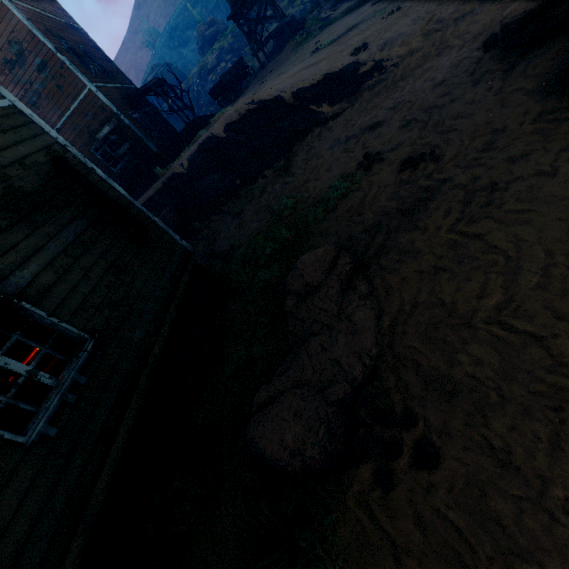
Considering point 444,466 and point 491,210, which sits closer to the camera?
point 444,466

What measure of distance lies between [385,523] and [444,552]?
41 cm

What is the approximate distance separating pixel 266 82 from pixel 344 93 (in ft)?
29.1

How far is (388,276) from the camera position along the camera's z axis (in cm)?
379

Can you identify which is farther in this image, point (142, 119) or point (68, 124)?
point (142, 119)

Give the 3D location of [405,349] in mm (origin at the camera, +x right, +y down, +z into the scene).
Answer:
(1287, 693, 3018)

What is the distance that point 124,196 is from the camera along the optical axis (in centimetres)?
603

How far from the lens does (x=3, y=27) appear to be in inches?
505

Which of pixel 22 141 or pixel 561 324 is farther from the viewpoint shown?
pixel 22 141

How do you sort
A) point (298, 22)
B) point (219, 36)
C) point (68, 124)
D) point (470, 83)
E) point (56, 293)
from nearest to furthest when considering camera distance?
point (56, 293) < point (470, 83) < point (68, 124) < point (298, 22) < point (219, 36)

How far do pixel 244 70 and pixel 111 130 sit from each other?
446 inches

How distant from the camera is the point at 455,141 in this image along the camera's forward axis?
185 inches

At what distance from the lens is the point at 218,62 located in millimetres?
31234

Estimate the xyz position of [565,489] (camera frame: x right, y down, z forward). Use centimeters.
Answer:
(175, 128, 177)

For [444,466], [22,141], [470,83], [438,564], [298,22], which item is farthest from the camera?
[298,22]

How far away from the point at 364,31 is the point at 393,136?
8802 millimetres

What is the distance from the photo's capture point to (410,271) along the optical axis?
3615 millimetres

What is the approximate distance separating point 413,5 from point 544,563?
14803 mm

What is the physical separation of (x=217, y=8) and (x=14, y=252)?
7076cm

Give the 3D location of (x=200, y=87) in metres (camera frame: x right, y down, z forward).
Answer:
(-9.90, -23.21, 33.53)

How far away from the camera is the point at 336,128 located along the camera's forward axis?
9.16 m

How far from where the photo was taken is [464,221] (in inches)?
140

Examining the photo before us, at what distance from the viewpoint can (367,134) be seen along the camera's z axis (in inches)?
285
